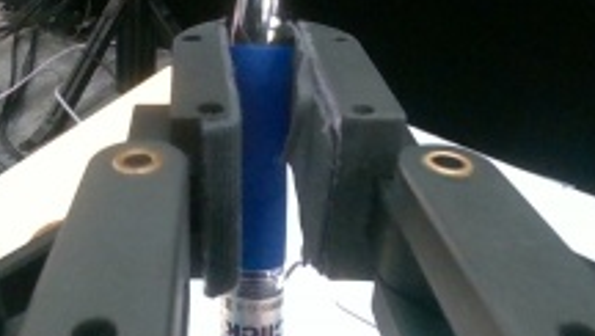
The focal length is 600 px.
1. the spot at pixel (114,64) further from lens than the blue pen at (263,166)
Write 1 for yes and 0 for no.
1
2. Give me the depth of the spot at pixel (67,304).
5.5 cm.
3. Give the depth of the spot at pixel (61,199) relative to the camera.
Close to 39.8 cm.
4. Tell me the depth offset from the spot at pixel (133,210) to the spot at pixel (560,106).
Looks like 109.1 cm.
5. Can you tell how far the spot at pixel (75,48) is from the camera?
I'd estimate 168.5 cm.
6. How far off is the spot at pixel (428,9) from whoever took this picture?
Somewhere near 115.1 cm.
